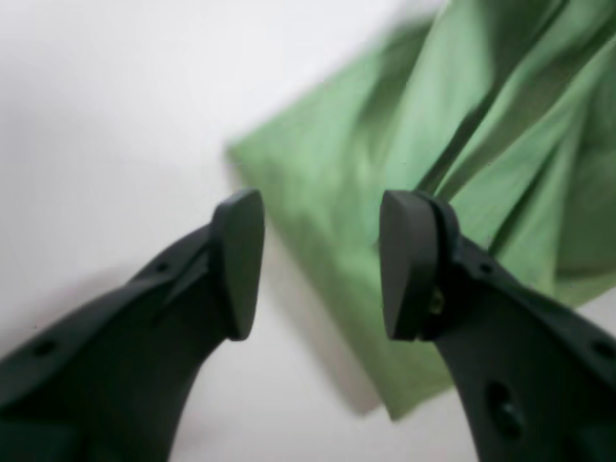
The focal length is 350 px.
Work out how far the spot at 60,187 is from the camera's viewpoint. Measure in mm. 202
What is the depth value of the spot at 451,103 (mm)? 176
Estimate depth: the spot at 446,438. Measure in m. 0.195
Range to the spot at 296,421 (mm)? 205
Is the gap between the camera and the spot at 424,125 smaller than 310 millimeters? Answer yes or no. yes
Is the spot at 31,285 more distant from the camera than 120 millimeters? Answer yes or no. yes
